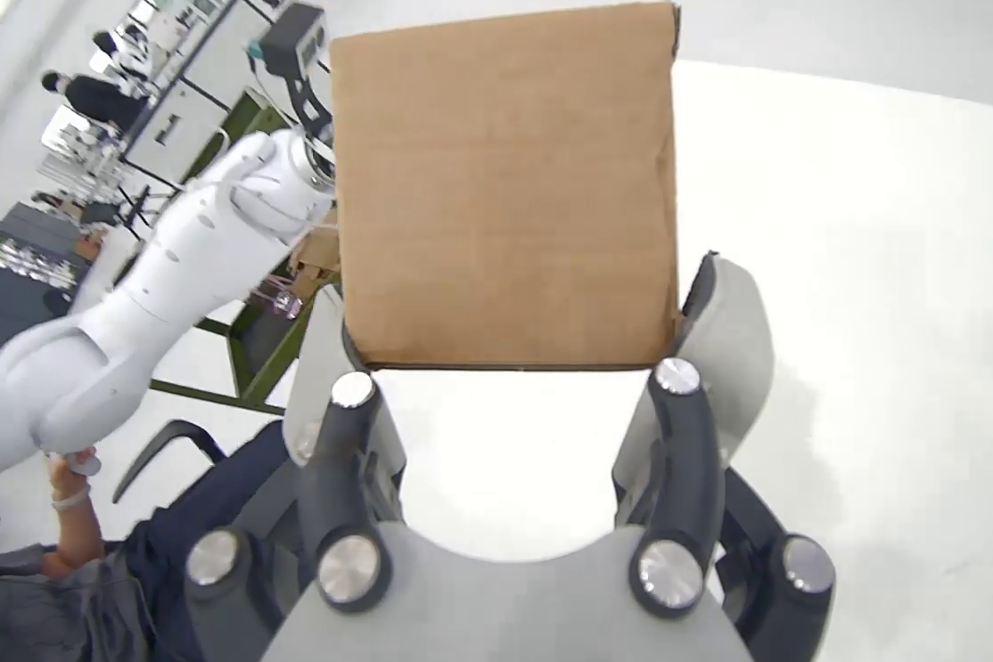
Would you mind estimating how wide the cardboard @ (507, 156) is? I'd estimate 3 in.
